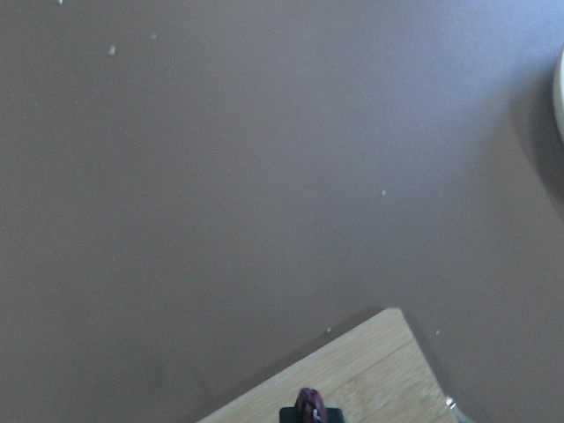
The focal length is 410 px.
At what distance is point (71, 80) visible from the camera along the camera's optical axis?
26.2 centimetres

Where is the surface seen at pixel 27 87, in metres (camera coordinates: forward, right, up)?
(0.257, -0.160, 0.079)

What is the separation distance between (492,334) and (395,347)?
7.7cm

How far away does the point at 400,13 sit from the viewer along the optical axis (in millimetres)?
319

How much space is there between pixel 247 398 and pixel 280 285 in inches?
2.67

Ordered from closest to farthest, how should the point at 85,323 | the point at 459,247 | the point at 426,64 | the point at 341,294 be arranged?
the point at 85,323
the point at 341,294
the point at 459,247
the point at 426,64

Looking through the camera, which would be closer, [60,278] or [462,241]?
[60,278]

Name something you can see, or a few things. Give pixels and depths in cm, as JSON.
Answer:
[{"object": "red cherry", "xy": [308, 406], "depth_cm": 14.1}]

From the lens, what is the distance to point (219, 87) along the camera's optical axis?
27.9 cm

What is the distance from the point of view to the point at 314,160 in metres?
0.280

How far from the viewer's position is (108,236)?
9.69 inches

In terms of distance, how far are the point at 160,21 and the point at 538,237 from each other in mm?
310

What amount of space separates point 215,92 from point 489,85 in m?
0.211

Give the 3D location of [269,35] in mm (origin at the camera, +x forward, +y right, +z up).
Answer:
(294, -9, 128)

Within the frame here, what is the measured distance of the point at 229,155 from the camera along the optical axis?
10.64 inches

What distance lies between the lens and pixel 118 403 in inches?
8.95

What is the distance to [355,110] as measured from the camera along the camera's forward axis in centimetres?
29.4

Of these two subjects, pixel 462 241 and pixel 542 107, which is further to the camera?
pixel 542 107
